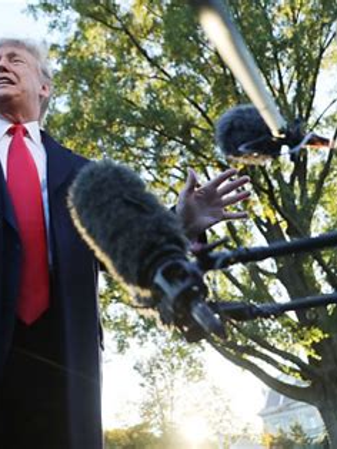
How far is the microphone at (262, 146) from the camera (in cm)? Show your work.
Opposite edges: (233, 107), (327, 147)
Actual size across the line of sight ≈ 33.3 cm
Apparent size = √((327 - 233)² + (147 - 107)²) = 102 px
Focal length ≈ 710 px
Depth = focal length × actual size / apparent size = 710 × 33.3 / 102 = 231.8 cm
